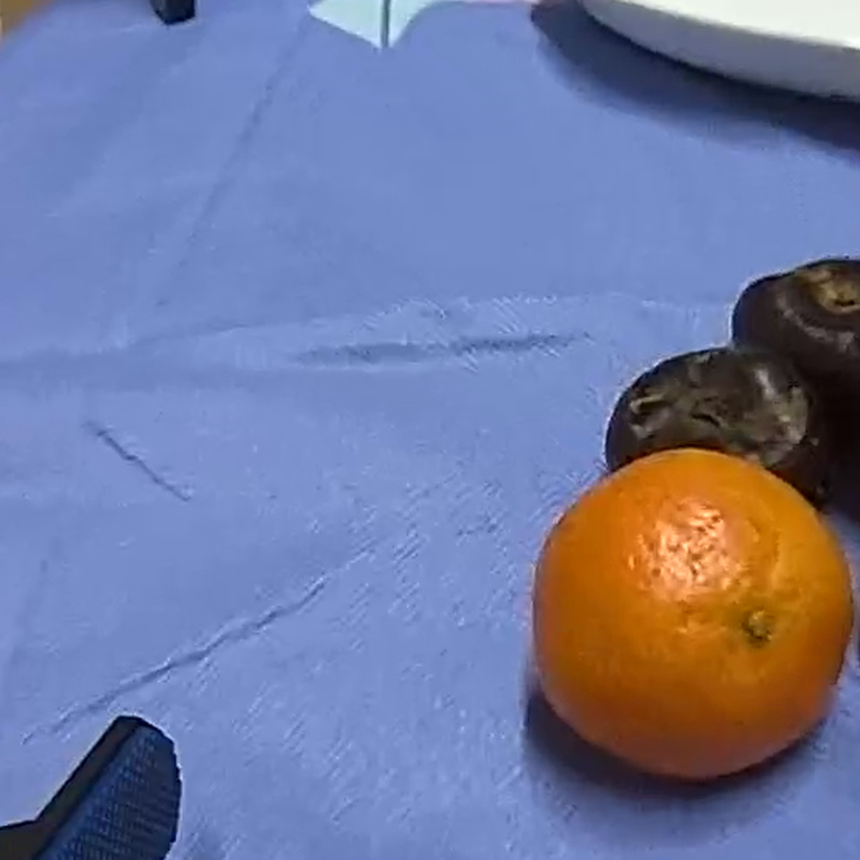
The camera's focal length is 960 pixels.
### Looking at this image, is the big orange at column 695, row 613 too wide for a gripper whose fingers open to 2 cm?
yep

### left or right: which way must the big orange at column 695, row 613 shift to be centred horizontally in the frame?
left

